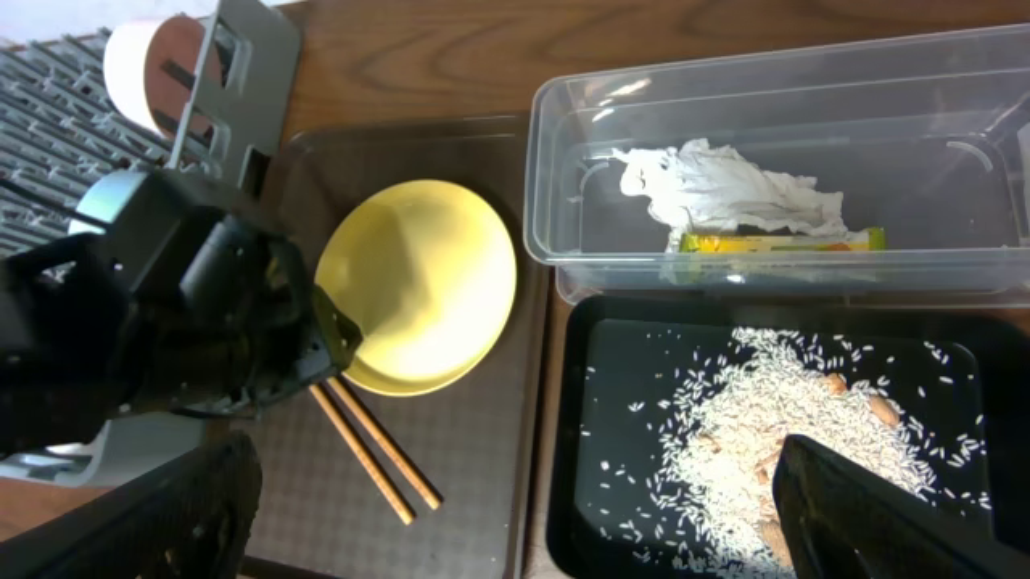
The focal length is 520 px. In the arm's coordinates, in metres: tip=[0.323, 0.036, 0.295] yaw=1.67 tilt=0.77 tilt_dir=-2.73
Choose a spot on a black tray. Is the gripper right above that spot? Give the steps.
Black tray: at (985, 344)
Spot straight below the gripper: (634, 456)
Error right in the image ≈ 0.221 m
Error up in the image ≈ 0.068 m
Image right, in the arm's axes = (cos(yaw), sin(yaw)) = (cos(1.67), sin(1.67)) = (-0.099, 0.995)
Image up, in the arm's axes = (-sin(yaw), cos(yaw)) = (-0.995, -0.099)
Move = error right * image right + error up * image up = 0.221 * (-0.099, 0.995) + 0.068 * (-0.995, -0.099) = (-0.090, 0.213) m
New position = tip + move = (0.323, 0.036) + (-0.090, 0.213) = (0.233, 0.249) m
Length of the move = sqrt((-0.090)^2 + 0.213^2) = 0.231 m
Lined up (within 0.02 m)? 0.231 >= 0.02, so no
